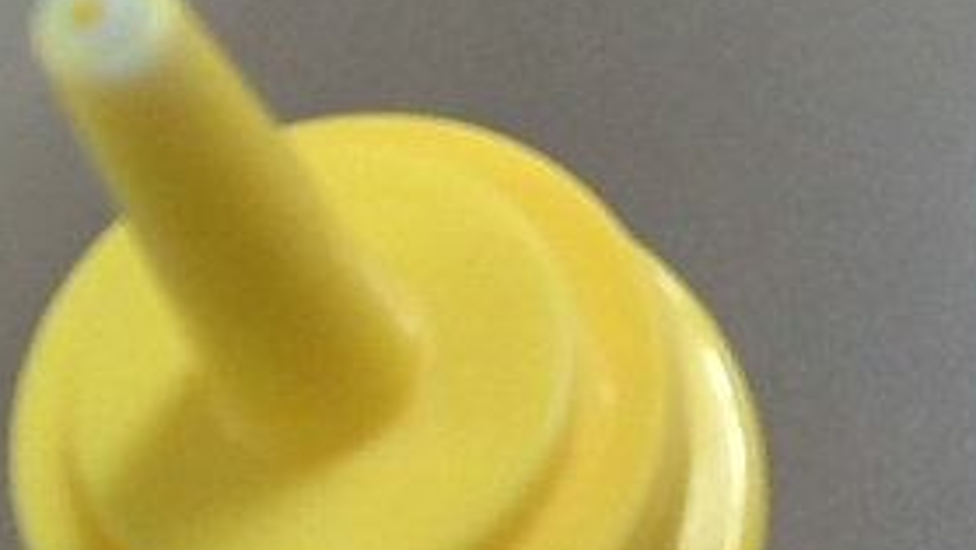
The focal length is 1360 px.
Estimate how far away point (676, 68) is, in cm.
26.5
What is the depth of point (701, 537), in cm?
10.0
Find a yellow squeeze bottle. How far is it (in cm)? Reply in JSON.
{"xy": [390, 460], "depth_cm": 8.8}
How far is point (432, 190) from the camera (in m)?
0.097
